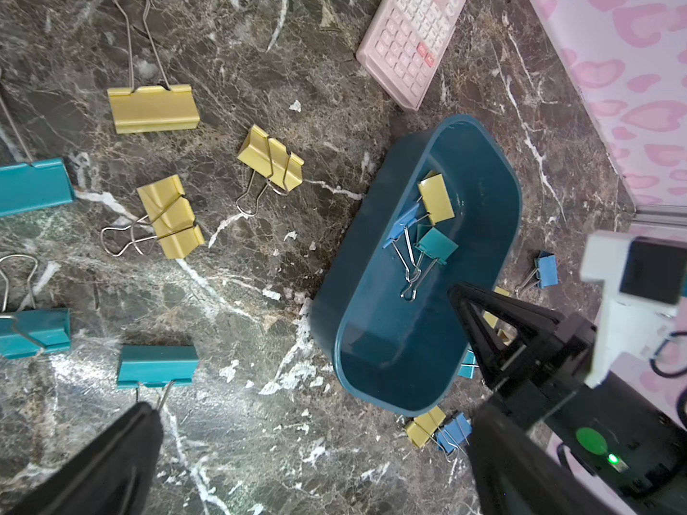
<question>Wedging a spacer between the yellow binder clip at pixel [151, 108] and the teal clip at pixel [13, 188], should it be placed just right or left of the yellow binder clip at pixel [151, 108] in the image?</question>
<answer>Left</answer>
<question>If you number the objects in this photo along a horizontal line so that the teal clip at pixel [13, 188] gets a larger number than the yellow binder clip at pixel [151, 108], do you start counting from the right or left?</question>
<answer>Right</answer>
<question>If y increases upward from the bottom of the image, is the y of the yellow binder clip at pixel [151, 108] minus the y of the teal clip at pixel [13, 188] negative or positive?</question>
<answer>Positive</answer>
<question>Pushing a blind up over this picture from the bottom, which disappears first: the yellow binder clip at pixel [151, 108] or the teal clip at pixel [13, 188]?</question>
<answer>The teal clip</answer>
